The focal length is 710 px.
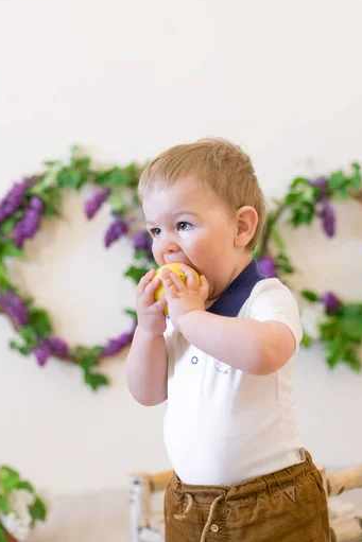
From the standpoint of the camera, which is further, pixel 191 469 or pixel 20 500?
pixel 20 500

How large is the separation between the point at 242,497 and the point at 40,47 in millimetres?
2013

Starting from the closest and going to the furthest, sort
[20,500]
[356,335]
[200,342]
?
1. [200,342]
2. [20,500]
3. [356,335]

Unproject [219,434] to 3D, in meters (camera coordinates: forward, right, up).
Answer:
(0.98, 0.05, -0.22)

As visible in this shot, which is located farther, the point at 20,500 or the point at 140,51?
the point at 140,51

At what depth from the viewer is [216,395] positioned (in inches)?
39.0

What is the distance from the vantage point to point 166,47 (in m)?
2.56

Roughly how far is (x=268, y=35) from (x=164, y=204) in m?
1.76

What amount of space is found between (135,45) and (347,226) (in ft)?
3.30

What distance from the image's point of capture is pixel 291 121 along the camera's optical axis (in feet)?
8.40

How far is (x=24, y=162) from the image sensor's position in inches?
99.8

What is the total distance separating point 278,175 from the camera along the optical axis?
8.38 feet

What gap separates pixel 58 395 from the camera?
2.52m

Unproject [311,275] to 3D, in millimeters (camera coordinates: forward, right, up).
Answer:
(2545, 468, -15)

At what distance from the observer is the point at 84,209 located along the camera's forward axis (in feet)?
8.29

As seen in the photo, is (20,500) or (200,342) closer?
(200,342)

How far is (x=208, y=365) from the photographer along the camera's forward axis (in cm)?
101

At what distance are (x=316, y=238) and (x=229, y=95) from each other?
0.60 meters

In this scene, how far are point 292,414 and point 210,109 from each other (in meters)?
1.70

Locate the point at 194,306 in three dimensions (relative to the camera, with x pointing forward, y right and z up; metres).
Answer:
(0.96, 0.02, -0.05)

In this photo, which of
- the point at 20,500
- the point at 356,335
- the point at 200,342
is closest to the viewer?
the point at 200,342

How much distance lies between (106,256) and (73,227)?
0.16 metres

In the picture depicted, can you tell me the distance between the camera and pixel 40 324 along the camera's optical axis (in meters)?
2.49
